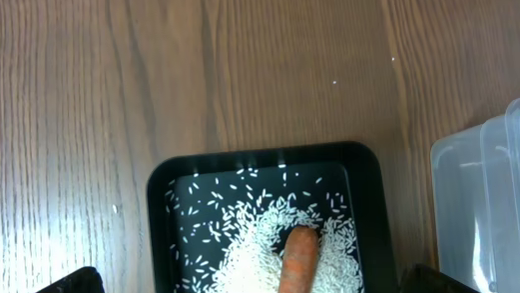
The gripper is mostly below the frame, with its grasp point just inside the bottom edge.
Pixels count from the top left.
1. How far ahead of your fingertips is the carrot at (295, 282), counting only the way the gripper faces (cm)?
12.1 cm
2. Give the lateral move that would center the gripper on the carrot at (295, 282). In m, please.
right: 0.036 m
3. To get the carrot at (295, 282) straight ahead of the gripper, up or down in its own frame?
down
